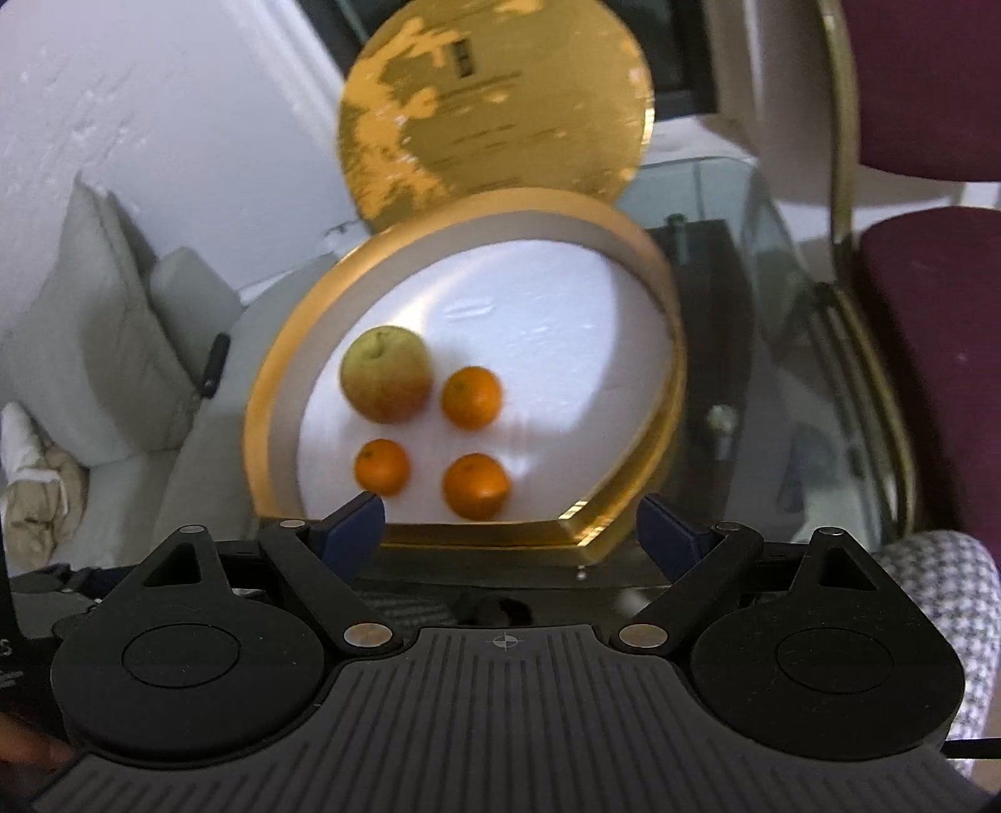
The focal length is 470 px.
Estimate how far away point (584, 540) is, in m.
0.257
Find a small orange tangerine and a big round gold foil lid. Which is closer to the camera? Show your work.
Small orange tangerine: at (380, 464), depth ≈ 33.0 cm
Big round gold foil lid: at (467, 97), depth ≈ 43.0 cm
Comparison: 33.0 < 43.0
Closer to the camera: small orange tangerine
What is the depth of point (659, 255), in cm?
30.1
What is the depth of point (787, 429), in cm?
30.7
